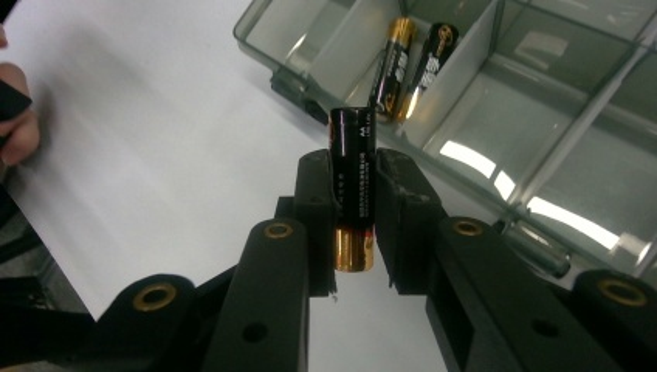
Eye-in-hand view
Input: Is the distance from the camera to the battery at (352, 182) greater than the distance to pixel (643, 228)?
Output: No
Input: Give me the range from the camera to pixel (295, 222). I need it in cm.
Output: 7.6
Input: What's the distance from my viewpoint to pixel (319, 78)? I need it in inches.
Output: 5.7
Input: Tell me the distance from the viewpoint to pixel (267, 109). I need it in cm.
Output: 19.1
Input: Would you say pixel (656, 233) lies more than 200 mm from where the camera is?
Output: No
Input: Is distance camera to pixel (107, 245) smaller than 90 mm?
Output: No
